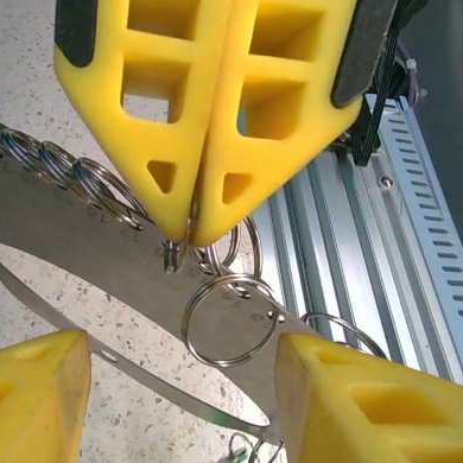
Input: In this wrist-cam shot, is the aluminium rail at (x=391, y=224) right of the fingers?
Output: yes
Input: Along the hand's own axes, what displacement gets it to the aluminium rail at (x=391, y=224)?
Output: 15.9 cm to the right, then 11.3 cm down, then 23.8 cm forward
